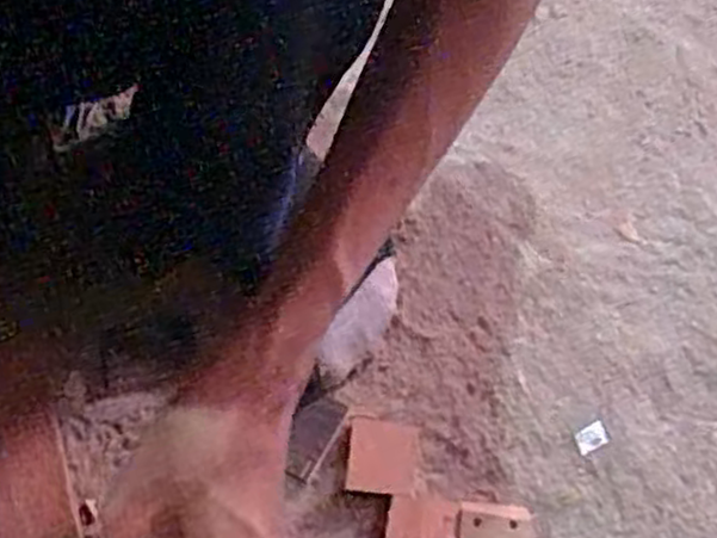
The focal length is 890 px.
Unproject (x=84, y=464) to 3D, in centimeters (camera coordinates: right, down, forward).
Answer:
(-14.0, 9.8, 46.8)

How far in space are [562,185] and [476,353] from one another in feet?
0.499

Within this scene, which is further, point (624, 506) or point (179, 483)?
point (624, 506)

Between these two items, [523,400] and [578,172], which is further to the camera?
[578,172]

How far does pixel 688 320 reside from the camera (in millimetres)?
537

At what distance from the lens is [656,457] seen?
476 mm

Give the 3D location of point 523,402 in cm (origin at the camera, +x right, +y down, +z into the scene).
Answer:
(9.0, 7.2, 49.4)

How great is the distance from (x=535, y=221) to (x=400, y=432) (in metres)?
0.176

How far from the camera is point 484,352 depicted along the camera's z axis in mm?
514

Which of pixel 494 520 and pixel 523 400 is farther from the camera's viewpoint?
pixel 523 400

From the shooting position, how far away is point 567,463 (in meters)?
0.473

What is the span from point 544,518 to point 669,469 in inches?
2.89

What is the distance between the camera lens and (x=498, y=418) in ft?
1.607

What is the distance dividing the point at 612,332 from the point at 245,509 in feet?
0.851

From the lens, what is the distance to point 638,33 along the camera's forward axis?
2.290 ft

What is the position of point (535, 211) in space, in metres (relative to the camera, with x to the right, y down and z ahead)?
(0.117, -0.039, 0.581)

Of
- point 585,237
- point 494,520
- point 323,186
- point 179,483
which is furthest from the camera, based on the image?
point 585,237

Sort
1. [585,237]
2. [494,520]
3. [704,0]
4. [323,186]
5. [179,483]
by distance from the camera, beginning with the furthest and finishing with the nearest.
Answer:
[704,0]
[585,237]
[494,520]
[323,186]
[179,483]

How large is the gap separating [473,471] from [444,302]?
0.348 feet

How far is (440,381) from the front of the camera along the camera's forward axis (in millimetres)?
504

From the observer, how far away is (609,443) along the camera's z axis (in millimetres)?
479

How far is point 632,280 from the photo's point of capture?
553 mm

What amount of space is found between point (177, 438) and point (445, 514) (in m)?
0.159
